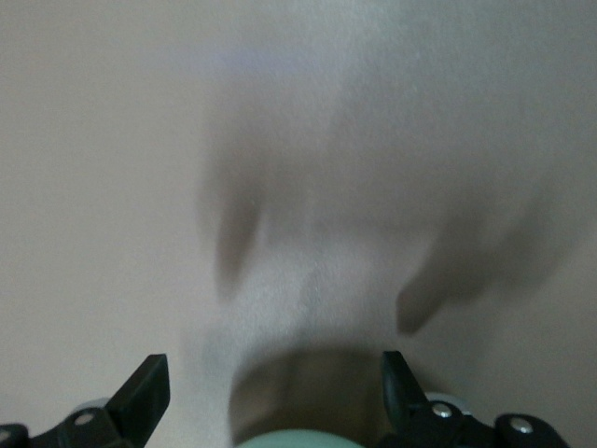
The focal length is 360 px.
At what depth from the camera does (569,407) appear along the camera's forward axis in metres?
0.154

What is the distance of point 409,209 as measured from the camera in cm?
14.5

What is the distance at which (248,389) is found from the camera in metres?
0.189

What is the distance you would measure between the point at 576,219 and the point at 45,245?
9.66 inches

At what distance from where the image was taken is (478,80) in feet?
0.416

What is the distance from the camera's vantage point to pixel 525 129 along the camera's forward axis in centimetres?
12.8

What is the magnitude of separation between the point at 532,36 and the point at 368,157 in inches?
2.62

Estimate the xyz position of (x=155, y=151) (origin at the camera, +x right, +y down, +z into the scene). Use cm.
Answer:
(-6.5, -3.3, 16.1)

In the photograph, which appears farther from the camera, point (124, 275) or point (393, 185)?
point (124, 275)

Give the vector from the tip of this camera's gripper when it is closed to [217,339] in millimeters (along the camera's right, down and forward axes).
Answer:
(-31, -2, 20)

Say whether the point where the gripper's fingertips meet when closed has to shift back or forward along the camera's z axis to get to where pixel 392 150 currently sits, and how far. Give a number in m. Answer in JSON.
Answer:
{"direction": "back", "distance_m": 0.024}

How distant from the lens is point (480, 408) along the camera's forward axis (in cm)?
16.3

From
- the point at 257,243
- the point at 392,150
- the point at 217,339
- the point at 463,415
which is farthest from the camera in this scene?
the point at 217,339

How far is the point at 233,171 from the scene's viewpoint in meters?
0.156

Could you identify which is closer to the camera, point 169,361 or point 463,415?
point 463,415

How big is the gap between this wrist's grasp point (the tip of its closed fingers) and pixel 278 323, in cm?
1.6

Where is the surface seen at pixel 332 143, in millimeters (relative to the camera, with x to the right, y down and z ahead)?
(13, -33, 144)

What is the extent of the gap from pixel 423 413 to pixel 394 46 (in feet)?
0.400

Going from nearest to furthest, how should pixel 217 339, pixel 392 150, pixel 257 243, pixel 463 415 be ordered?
pixel 463 415, pixel 392 150, pixel 257 243, pixel 217 339

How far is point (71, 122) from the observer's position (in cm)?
16.6

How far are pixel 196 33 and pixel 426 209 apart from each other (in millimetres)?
116

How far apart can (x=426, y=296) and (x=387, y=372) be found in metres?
0.037

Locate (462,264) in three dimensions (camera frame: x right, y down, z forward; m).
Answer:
(0.066, 0.016, 0.146)

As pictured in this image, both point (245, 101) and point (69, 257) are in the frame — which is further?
point (69, 257)

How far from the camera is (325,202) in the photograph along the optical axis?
151 mm

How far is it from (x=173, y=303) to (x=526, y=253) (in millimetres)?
161

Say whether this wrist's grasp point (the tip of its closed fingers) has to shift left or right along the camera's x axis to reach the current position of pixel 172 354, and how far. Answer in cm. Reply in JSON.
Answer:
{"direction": "left", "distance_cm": 5.8}
